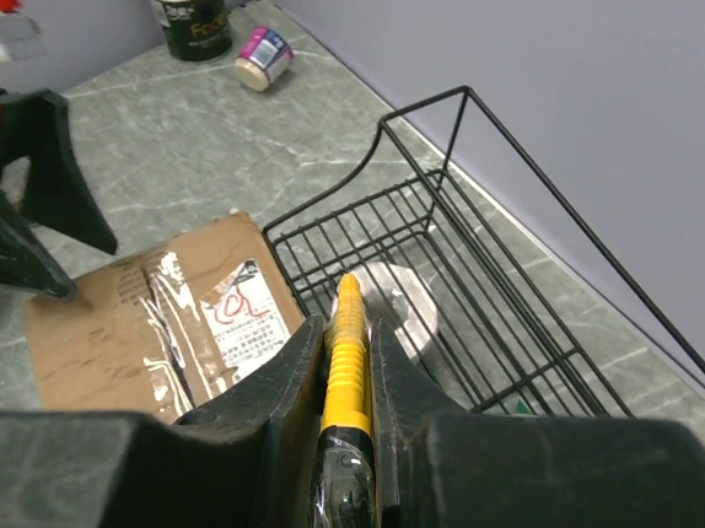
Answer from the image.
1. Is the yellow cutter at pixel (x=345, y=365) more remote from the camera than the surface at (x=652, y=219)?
no
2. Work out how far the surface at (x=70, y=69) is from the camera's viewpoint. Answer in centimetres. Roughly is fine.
Maybe 73 centimetres.
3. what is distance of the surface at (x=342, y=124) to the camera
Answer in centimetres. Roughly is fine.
Its depth is about 69 centimetres.
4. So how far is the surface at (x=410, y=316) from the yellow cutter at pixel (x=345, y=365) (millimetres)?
Somewhere around 336 millimetres.
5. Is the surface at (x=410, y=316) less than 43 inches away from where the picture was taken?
yes
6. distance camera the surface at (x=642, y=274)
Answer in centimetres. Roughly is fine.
Roughly 51 centimetres.
